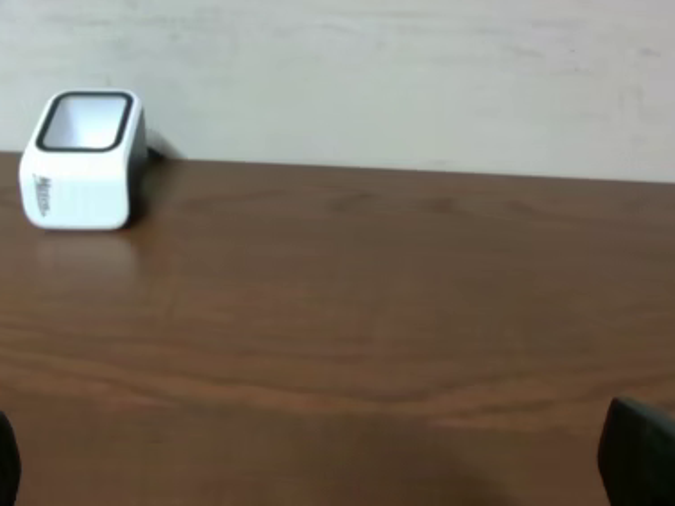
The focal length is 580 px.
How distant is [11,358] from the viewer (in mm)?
340

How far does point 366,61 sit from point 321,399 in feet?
1.16

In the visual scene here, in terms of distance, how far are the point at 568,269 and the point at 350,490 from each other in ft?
0.87

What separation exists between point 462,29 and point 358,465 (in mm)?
413

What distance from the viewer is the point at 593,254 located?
1.564ft

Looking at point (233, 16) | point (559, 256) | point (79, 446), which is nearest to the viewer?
point (79, 446)

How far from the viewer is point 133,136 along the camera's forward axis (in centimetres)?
47.7

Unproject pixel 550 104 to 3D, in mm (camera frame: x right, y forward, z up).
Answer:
(205, 575, 144)

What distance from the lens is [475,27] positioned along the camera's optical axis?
0.54 m

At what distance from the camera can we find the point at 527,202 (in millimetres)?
552

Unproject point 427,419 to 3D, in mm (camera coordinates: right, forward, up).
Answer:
(48, 319, -90)

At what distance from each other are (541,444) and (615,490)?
9.06 inches

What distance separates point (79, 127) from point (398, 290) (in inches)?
12.06

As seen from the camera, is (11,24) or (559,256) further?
(11,24)

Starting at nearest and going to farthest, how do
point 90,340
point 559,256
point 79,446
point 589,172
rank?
point 79,446 < point 90,340 < point 559,256 < point 589,172

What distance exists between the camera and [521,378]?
35.1 centimetres

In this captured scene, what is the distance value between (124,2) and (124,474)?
0.44 m

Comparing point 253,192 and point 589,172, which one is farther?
point 589,172

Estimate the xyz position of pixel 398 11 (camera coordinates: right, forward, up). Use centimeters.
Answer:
(5.5, 53.3, 22.1)

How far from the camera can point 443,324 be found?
1.283ft

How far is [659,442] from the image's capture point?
83mm

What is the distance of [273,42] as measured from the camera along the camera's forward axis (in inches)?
21.58

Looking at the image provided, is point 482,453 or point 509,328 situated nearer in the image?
point 482,453
